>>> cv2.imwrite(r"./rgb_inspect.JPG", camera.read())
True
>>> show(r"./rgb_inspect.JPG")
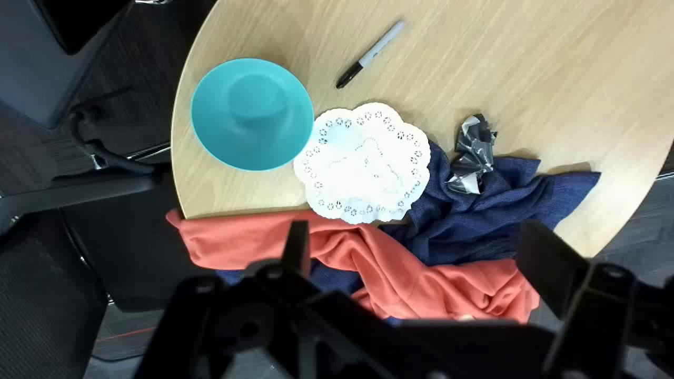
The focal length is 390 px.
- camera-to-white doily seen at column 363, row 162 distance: 66.2 cm
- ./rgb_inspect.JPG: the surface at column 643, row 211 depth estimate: 185.8 cm
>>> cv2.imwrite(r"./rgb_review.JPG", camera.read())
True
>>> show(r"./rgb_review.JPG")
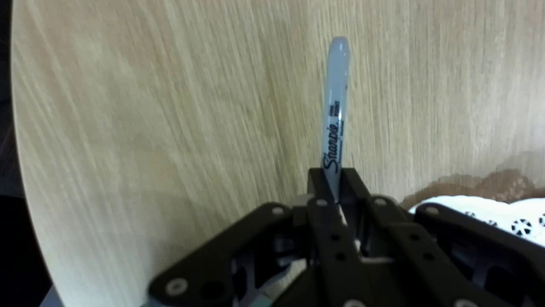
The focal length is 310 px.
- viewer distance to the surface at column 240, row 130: 19.5 cm
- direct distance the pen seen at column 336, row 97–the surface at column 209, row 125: 8.2 cm
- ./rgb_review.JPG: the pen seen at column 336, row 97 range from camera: 15.3 cm
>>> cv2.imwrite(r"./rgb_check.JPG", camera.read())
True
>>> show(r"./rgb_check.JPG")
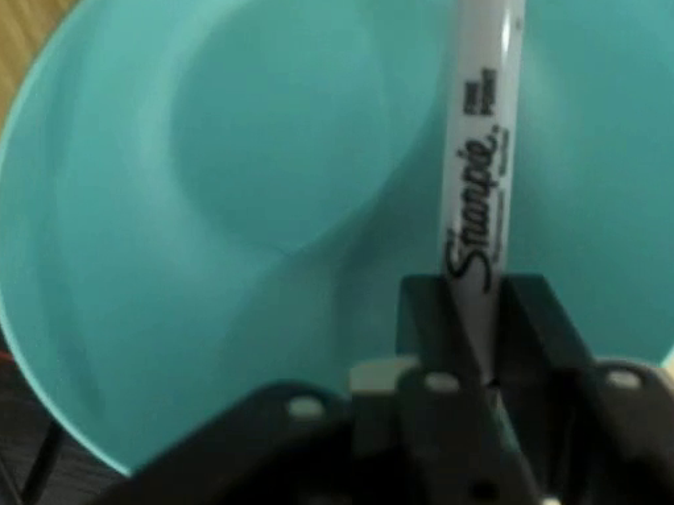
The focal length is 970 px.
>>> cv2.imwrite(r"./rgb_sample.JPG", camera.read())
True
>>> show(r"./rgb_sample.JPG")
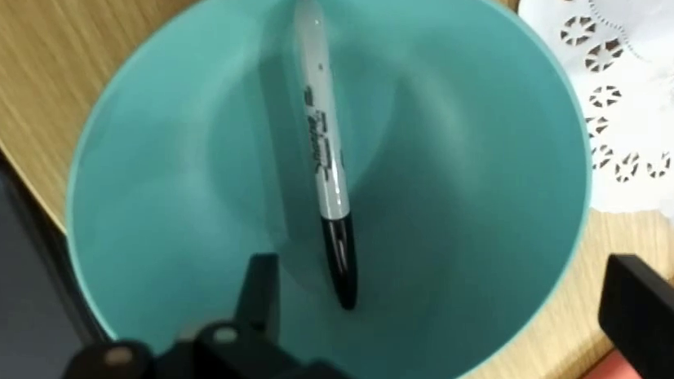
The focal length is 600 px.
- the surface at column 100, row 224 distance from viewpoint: 19.0 cm
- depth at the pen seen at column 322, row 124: 21.6 cm
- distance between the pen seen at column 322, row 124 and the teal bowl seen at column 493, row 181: 6.8 cm
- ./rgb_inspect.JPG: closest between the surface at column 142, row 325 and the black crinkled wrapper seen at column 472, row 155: The black crinkled wrapper seen at column 472, row 155
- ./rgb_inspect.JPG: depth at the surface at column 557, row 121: 67.2 cm
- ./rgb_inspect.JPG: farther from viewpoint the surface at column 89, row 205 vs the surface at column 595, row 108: The surface at column 89, row 205
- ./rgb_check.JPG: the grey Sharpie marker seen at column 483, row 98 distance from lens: 15.2 cm
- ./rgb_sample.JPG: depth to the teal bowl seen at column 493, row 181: 22.7 cm
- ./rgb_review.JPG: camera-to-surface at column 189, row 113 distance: 19.1 cm
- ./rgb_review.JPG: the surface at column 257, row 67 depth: 18.1 cm
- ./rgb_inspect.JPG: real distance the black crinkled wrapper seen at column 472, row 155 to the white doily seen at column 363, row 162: 18.9 cm
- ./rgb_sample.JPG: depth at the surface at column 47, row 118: 22.9 cm
